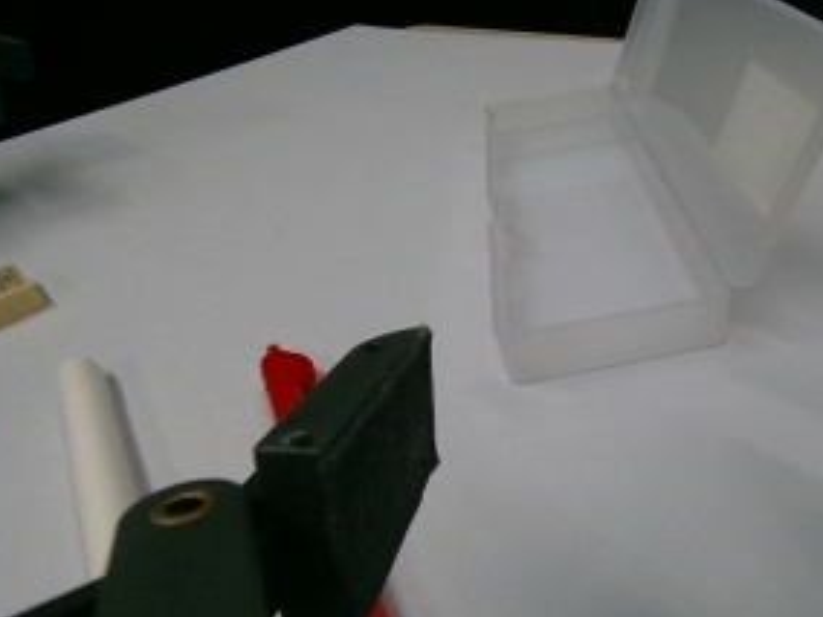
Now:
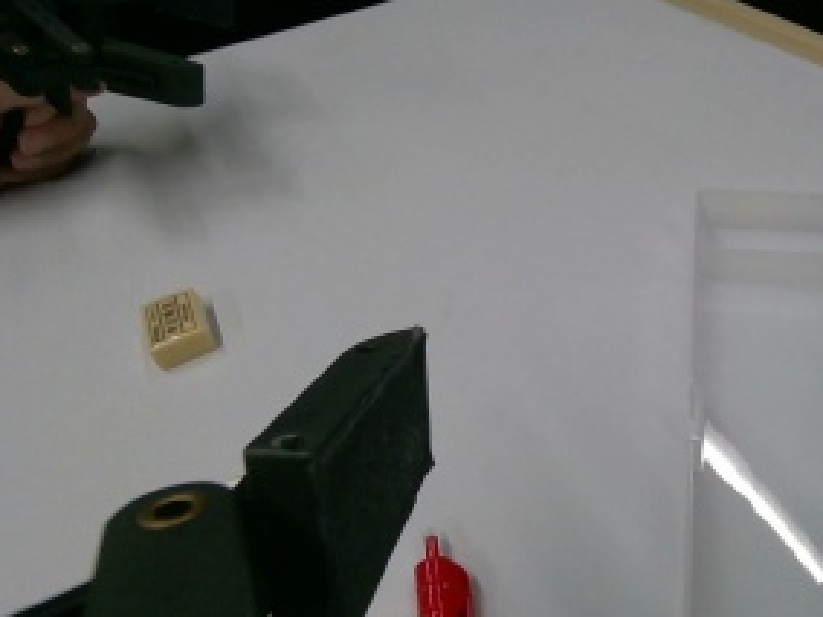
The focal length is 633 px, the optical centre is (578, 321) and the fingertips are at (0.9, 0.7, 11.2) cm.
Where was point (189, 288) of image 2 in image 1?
[10, 264]
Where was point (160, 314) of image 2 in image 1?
out of view
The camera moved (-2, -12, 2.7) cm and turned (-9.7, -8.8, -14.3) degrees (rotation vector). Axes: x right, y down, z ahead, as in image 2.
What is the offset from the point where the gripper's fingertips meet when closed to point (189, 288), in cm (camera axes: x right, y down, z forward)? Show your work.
Same point in image 1: (10, 264)
Lens distortion: small
With the camera's turn undone = (10, 264) rotated by (9.7, 8.8, 14.3) degrees = (185, 47)
Shift in y = 47 - 288 = -241 px
Pixels from centre = 47 - 321 = -274 px
Depth = (focal length * move down - pixels from centre * move ahead) / shift = (633 * (-12) - (-274) * 2.7) / (-241) = (-7596 - (-739.8)) / (-241) = -6856.2 / (-241) = 28.4 cm
Right of the camera ≈ -17.6 cm
Down from the camera ≈ -1.5 cm
Offset = (right, down, depth) - fingertips = (-17.6, -1.5, 28.4) - (0.9, 0.7, 11.2) = (-18.5, -2.2, 17.2) cm
Would closing now pinch that exact spot? no
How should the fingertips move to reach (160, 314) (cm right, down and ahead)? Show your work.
Same point in image 1: out of view, so can't triangulate
Depth by eye ≈ 27.1 cm
Right of the camera ≈ -18.1 cm
Down from the camera ≈ -0.3 cm
Offset = (right, down, depth) - fingertips = (-18.1, -0.3, 27.1) - (0.9, 0.7, 11.2) = (-19.0, -1.0, 15.9) cm
Would closing now pinch that exact spot? no
